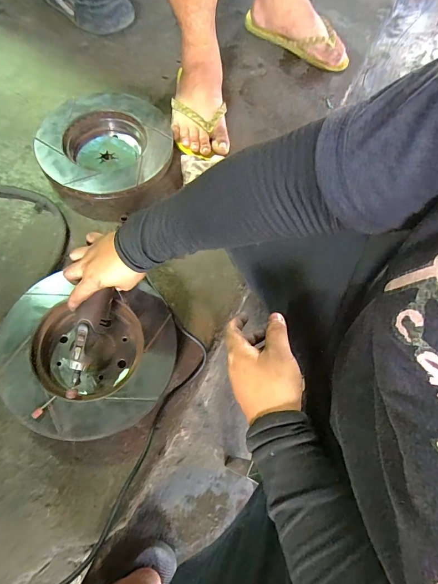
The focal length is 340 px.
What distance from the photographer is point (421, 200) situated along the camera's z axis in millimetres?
214

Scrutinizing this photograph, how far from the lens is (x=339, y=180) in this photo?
238 mm

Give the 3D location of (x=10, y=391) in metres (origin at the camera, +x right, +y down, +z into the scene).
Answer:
(-0.288, 0.138, 0.432)

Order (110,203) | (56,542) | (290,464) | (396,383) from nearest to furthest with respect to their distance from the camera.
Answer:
1. (396,383)
2. (290,464)
3. (56,542)
4. (110,203)

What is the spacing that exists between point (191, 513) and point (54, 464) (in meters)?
0.32

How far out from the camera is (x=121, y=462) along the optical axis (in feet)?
1.50

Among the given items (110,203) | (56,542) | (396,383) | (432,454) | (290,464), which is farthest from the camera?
(110,203)

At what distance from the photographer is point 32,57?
811mm

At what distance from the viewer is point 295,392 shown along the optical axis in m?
0.29

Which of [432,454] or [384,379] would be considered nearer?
[432,454]

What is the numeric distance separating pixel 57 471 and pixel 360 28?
1250 mm

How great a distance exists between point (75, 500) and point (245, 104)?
0.83 m

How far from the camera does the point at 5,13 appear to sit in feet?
2.82

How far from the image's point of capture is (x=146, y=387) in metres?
0.46

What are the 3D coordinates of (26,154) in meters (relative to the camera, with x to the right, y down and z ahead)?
(-0.393, -0.278, 0.668)

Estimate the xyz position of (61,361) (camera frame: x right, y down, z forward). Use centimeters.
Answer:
(-24.3, 10.8, 49.3)

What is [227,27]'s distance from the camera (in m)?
0.90

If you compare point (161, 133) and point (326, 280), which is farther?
point (161, 133)

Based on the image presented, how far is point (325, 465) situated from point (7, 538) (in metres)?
0.42

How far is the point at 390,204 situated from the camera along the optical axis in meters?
0.23

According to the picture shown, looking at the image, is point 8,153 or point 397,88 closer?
point 397,88

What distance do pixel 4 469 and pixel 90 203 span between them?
0.46 metres

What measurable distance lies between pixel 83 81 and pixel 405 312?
2.937 ft
